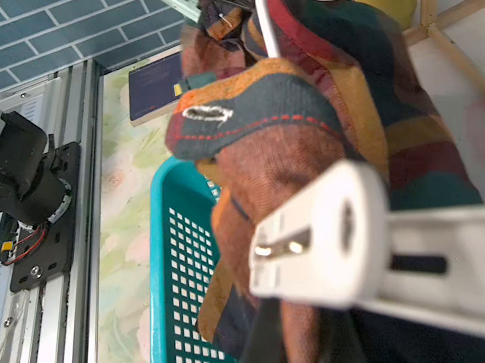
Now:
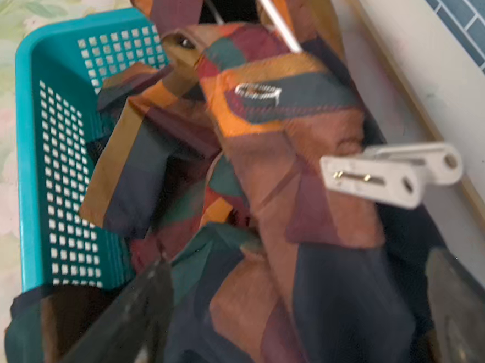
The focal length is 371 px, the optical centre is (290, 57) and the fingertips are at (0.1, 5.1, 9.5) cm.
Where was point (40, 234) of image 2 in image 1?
[166, 356]
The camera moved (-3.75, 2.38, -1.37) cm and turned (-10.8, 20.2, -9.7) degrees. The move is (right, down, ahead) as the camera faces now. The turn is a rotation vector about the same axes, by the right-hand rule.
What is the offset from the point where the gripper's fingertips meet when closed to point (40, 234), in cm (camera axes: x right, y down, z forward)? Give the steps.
In image 1: (166, 356)
Lens distortion: small
Without the rotation = (166, 356) rotated by (10.8, -20.2, 9.7) degrees = (-28, 267)
Parallax in x = -28 - 40 = -68 px
Pixels from centre = -28 - 290 = -318 px
Depth = (focal length * move right - pixels from centre * move ahead) / parallax = (371 * (-3.75) - (-318) * (-1.37)) / (-68) = (-1391.25 - 435.66) / (-68) = -1826.91 / (-68) = 26.9 cm
Right of the camera ~ -18.2 cm
Down from the camera ~ 11.9 cm
From the fingertips = (right, down, depth) - fingertips = (-18.2, 11.9, 26.9) - (0.1, 5.1, 9.5) = (-18.3, 6.8, 17.4) cm
Would closing now pinch that exact spot? no
